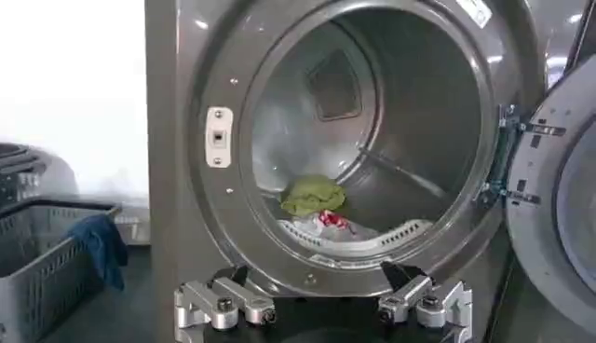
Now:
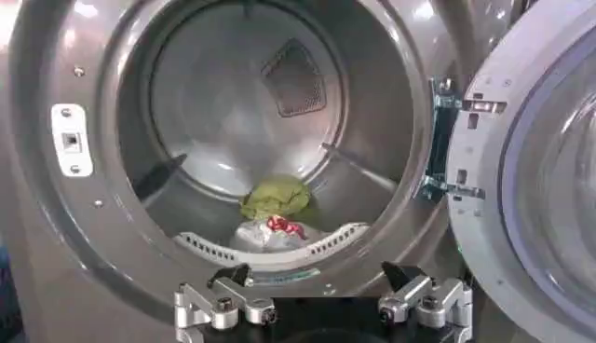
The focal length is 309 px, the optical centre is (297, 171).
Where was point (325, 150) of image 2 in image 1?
[358, 154]
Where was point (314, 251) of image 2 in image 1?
[383, 241]
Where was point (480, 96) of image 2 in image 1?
[544, 122]
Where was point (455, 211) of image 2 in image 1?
[513, 213]
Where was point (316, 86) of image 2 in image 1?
[354, 94]
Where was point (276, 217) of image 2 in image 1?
[326, 212]
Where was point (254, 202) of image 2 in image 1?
[294, 199]
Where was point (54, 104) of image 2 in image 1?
[211, 107]
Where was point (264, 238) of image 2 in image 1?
[319, 231]
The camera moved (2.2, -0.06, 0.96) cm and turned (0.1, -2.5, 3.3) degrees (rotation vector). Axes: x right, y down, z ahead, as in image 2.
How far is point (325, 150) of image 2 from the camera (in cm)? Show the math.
In image 1: (358, 154)
Lens distortion: small
With the camera's turn undone = (358, 154) rotated by (-0.1, 2.5, -3.3) degrees = (371, 150)
Shift in x = 371 − 325 = 46 px
Pixels from centre = 371 − 297 = 74 px
Depth = (focal length × move right − pixels from centre × move ahead) / shift = (309 × 2.2 − 74 × 0.96) / 46 = (679.8 − 71.04) / 46 = 608.76 / 46 = 13.2 cm
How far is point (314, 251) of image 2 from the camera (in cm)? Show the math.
In image 1: (383, 241)
Lens distortion: small
With the camera's turn undone = (383, 241) rotated by (-0.1, 2.5, -3.3) degrees = (402, 237)
Shift in x = 402 − 314 = 88 px
Pixels from centre = 402 − 297 = 105 px
Depth = (focal length × move right − pixels from centre × move ahead) / shift = (309 × 2.2 − 105 × 0.96) / 88 = (679.8 − 100.8) / 88 = 579 / 88 = 6.6 cm
